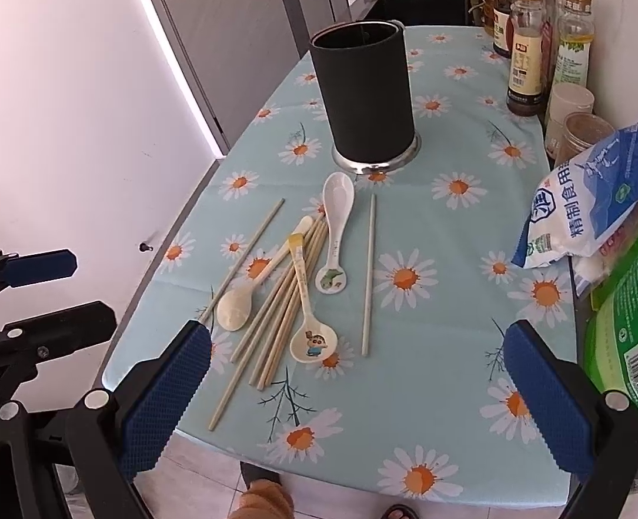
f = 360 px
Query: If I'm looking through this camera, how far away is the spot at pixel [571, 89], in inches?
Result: 11.9
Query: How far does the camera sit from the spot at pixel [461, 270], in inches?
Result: 12.8
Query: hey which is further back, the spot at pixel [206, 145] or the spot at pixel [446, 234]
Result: spot at pixel [206, 145]
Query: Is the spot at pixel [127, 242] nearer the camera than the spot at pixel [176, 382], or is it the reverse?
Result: spot at pixel [176, 382]
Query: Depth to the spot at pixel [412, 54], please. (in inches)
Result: 24.5
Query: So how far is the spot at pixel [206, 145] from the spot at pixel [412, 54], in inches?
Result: 63.1
